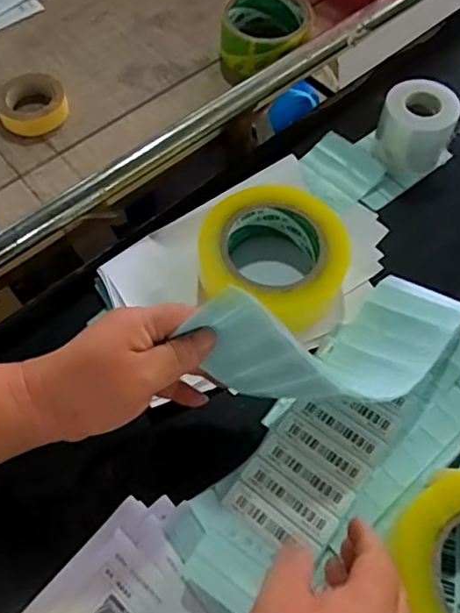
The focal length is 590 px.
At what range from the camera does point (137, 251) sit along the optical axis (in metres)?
0.548

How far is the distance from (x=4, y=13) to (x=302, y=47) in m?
0.364

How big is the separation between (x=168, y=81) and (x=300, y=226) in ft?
0.767

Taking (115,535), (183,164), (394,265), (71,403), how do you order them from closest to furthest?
(71,403) → (115,535) → (394,265) → (183,164)

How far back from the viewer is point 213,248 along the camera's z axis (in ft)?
1.629

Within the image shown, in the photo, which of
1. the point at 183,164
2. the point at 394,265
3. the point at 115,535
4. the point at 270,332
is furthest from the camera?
the point at 183,164

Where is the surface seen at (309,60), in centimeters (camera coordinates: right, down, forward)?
(8.0, -25.0, 58.5)

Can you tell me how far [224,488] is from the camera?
453 mm

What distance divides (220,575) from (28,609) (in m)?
0.137

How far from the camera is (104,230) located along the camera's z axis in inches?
23.40

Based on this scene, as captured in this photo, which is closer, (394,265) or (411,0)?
(394,265)

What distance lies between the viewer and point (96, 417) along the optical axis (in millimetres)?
350

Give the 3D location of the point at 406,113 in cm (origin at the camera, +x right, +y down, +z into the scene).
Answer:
(16.9, -18.6, 56.7)

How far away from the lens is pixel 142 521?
441mm

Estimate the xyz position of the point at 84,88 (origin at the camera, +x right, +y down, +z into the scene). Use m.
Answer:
(-0.158, -0.238, 0.611)

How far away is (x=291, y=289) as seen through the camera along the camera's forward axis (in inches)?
19.24

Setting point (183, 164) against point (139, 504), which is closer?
point (139, 504)

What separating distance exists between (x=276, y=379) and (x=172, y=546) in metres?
0.144

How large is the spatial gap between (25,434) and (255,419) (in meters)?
0.195

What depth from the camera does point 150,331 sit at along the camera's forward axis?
14.55 inches

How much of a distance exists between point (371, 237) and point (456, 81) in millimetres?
233

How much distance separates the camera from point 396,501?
0.449m
